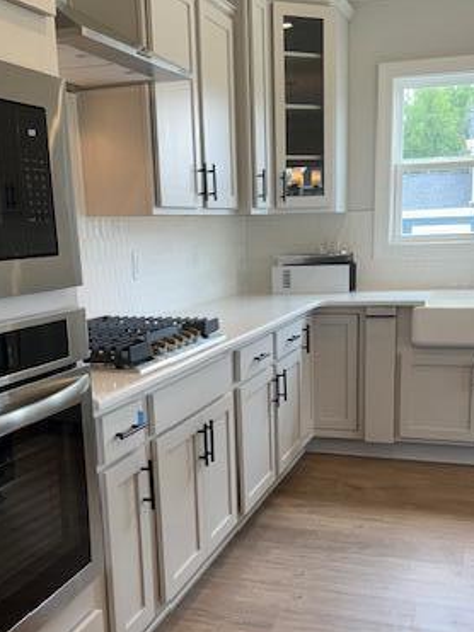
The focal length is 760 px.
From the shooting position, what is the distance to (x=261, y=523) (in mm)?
3336

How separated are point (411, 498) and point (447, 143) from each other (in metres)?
2.15

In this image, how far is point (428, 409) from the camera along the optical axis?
4.08 metres

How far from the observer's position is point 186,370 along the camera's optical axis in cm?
242

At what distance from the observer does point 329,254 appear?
4669mm

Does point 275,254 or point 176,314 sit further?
point 275,254

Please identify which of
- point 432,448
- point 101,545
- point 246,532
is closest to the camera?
point 101,545

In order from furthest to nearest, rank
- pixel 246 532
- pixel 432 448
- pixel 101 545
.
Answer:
pixel 432 448 → pixel 246 532 → pixel 101 545

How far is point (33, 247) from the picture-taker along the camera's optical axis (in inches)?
65.2

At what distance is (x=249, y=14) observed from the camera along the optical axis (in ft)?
12.5

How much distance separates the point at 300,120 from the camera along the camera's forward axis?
434cm

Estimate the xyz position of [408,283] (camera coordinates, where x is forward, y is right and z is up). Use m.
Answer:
(4.64, 1.04, 0.19)

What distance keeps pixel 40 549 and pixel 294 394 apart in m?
2.22

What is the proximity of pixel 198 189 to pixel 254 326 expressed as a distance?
0.63m

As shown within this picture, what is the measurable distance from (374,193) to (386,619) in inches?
111

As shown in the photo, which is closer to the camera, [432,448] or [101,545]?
[101,545]

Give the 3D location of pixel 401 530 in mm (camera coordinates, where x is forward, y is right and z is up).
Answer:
(3236, 723, -941)

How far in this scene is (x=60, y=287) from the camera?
68.6 inches

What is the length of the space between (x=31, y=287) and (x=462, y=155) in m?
3.53

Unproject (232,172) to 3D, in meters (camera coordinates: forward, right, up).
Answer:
(3.76, -0.02, 0.68)

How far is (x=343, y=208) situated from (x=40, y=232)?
3.15 meters

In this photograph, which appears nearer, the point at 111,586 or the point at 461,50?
the point at 111,586

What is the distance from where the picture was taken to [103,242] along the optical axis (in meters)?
3.11
